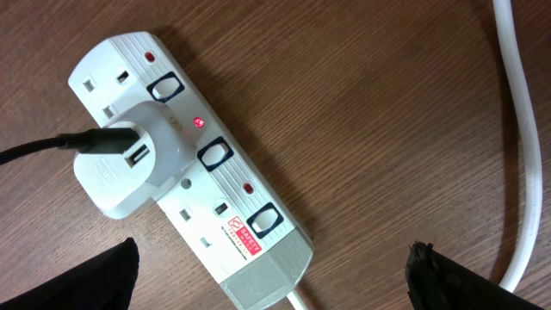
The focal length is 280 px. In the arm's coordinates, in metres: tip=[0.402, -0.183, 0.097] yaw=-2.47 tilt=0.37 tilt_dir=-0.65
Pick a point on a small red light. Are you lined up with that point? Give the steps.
Small red light: pixel (198, 120)
Going straight down, the gripper lands at: (288, 192)
Gap right in the image ≈ -0.058 m
Gap up in the image ≈ 0.050 m
Image right, in the arm's axes = (cos(yaw), sin(yaw)) = (cos(-2.47), sin(-2.47)) = (-0.783, -0.622)
Image up, in the arm's axes = (-sin(yaw), cos(yaw)) = (0.622, -0.783)
Move = gap right × image right + gap up × image up = -0.058 × (-0.783, -0.622) + 0.050 × (0.622, -0.783) = (0.077, -0.003) m
Target = tip + move = (0.402, -0.183) + (0.077, -0.003) = (0.479, -0.186) m
Length of the move = √(0.077² + (-0.003)²) = 0.077 m
Lined up (within 0.02 m)? 0.077 ≥ 0.02, so no
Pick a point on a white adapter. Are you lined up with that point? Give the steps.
White adapter: pixel (192, 172)
Going straight down, the gripper lands at: (288, 192)
Gap right in the image ≈ -0.062 m
Gap up in the image ≈ 0.017 m
Image right, in the arm's axes = (cos(yaw), sin(yaw)) = (cos(-2.47), sin(-2.47)) = (-0.783, -0.622)
Image up, in the arm's axes = (-sin(yaw), cos(yaw)) = (0.622, -0.783)
Move = gap right × image right + gap up × image up = -0.062 × (-0.783, -0.622) + 0.017 × (0.622, -0.783) = (0.059, 0.025) m
Target = tip + move = (0.402, -0.183) + (0.059, 0.025) = (0.461, -0.158) m
Length of the move = √(0.059² + 0.025²) = 0.064 m
Lined up (within 0.02 m)? 0.064 ≥ 0.02, so no
